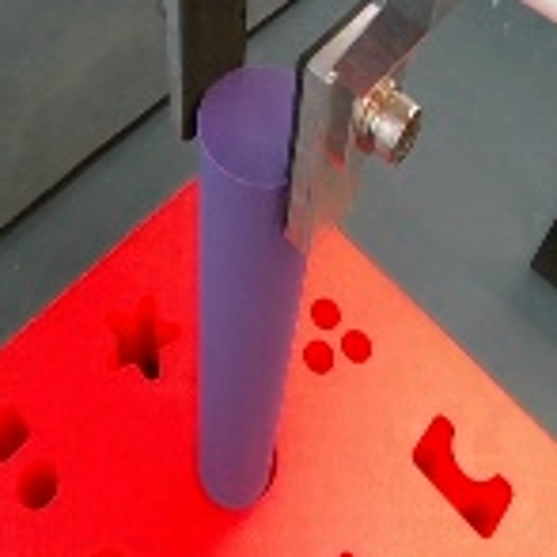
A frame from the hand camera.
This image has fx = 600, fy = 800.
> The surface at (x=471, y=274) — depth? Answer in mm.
395 mm from the camera.
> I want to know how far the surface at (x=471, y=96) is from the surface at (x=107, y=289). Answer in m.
0.321 m or so.
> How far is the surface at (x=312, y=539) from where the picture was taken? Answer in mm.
The surface at (x=312, y=539) sits about 252 mm away.
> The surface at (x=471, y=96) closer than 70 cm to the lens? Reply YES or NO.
YES
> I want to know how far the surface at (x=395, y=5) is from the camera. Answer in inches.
4.8 in from the camera.
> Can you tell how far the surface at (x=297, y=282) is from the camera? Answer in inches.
The camera is 6.9 in from the surface at (x=297, y=282).
